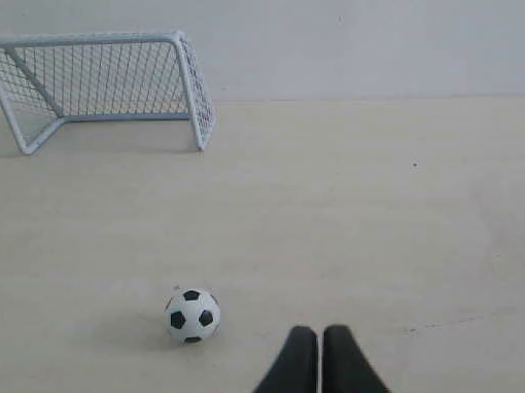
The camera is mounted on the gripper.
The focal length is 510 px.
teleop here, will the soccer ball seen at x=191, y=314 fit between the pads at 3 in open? Yes.
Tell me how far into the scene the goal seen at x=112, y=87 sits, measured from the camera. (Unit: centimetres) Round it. ~66 cm.
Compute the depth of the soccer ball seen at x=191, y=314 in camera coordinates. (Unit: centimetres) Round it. ~33 cm.
